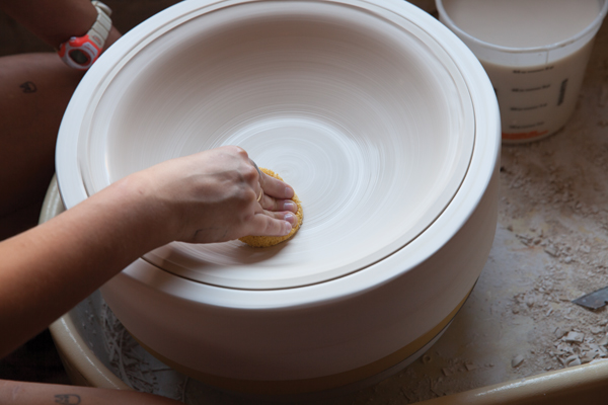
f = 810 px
true width of the yellow sponge: 6.3 cm
the yellow sponge depth: 74.2 cm
